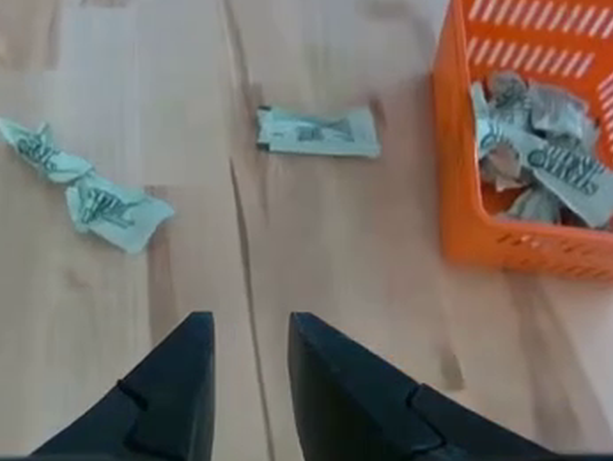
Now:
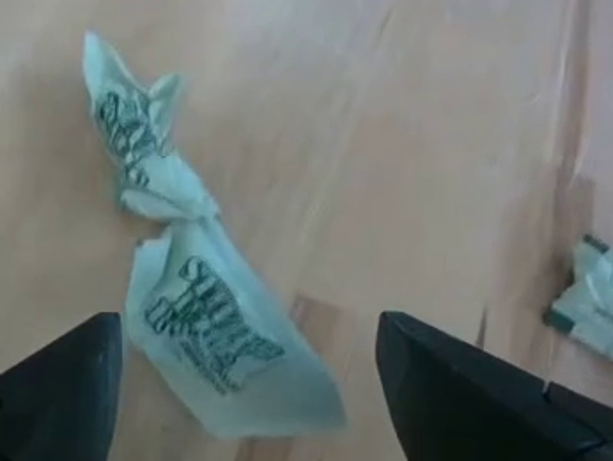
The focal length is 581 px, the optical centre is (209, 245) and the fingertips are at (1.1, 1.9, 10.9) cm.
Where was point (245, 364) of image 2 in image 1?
[129, 211]
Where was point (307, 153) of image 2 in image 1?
[123, 129]
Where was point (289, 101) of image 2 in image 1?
[103, 110]
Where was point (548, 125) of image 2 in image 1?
[229, 60]
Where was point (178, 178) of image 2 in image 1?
[68, 160]
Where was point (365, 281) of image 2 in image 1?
[173, 169]
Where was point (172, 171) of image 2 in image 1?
[65, 158]
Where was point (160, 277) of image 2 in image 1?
[80, 202]
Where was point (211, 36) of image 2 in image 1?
[52, 96]
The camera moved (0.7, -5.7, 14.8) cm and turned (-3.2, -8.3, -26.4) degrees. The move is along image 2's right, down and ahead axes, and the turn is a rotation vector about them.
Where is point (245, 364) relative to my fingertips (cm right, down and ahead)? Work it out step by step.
Same point in image 1: (129, 211)
Lens distortion: small
Without the rotation = (129, 211) rotated by (3.2, 8.3, 26.4) degrees = (241, 167)
Disparity in y = 167 - 364 = -197 px
Pixels from centre = 167 - 245 = -78 px
Depth = (focal length * move down - pixels from centre * move ahead) / disparity = (581 * (-5.7) - (-78) * 14.8) / (-197) = (-3311.7 - (-1154.4)) / (-197) = -2157.3 / (-197) = 11.0 cm
Right of the camera = (x - centre x) * depth / focal length = (245 - 209) * 11.0 / 581 = 0.7 cm
Down from the camera = (y - centre y) * depth / focal length = (364 - 245) * 11.0 / 581 = 2.3 cm
Offset = (right, down, depth) - fingertips = (0.7, 2.3, 11.0) - (1.1, 1.9, 10.9) = (-0.4, 0.4, 0.1) cm
Is that point where the fingertips would close? yes
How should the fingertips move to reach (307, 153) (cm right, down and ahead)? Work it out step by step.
Same point in image 1: (123, 129)
Lens distortion: small
Without the rotation = (123, 129) rotated by (3.2, 8.3, 26.4) degrees = (273, 89)
Disparity in y = 89 - 153 = -64 px
Pixels from centre = 89 - 245 = -156 px
Depth = (focal length * move down - pixels from centre * move ahead) / disparity = (581 * (-5.7) - (-156) * 14.8) / (-64) = (-3311.7 - (-2308.8)) / (-64) = -1002.9 / (-64) = 15.7 cm
Right of the camera = (x - centre x) * depth / focal length = (307 - 209) * 15.7 / 581 = 2.6 cm
Down from the camera = (y - centre y) * depth / focal length = (153 - 245) * 15.7 / 581 = -2.5 cm
Offset = (right, down, depth) - fingertips = (2.6, -2.5, 15.7) - (1.1, 1.9, 10.9) = (1.5, -4.4, 4.8) cm
Is that point where the fingertips would close? no
